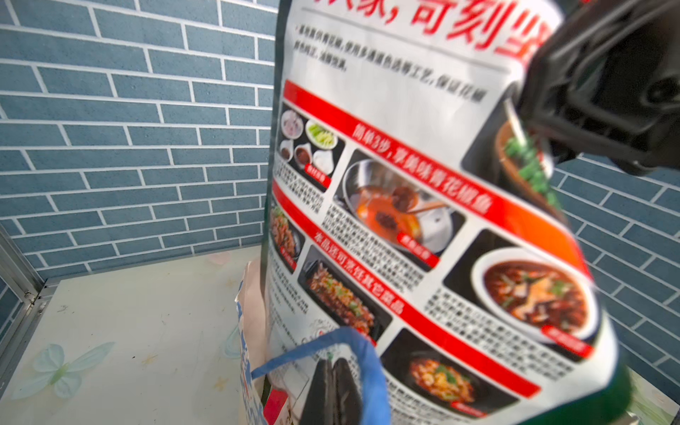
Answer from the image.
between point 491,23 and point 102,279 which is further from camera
point 102,279
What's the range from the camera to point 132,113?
roughly 17.1in
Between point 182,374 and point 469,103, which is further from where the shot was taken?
point 182,374
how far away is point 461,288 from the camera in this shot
roughly 3.3in
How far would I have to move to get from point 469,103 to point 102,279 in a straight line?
roughly 28.1in
